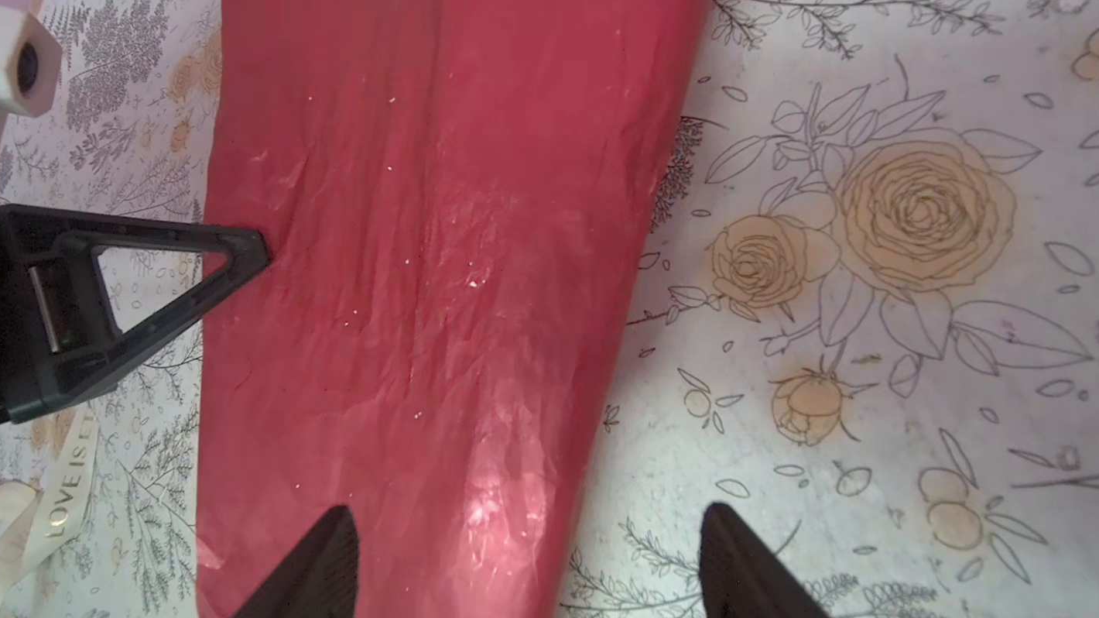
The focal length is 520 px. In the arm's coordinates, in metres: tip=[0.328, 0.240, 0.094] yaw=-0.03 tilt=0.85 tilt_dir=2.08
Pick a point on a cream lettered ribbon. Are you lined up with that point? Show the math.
Cream lettered ribbon: at (39, 518)
Going straight down, the gripper lands at: (654, 467)
Error right in the image ≈ -0.382 m
Error up in the image ≈ -0.053 m
Image right, in the arm's axes = (cos(yaw), sin(yaw)) = (cos(-0.03), sin(-0.03)) = (1.000, -0.030)
Image up, in the arm's axes = (-sin(yaw), cos(yaw)) = (0.030, 1.000)
Move = error right × image right + error up × image up = -0.382 × (1.000, -0.030) + (-0.053) × (0.030, 1.000) = (-0.384, -0.042) m
Goal = tip + move = (0.328, 0.240) + (-0.384, -0.042) = (-0.056, 0.198) m
Length of the move = √((-0.384)² + (-0.042)²) = 0.386 m
Lined up (within 0.02 m)? 0.386 ≥ 0.02, so no
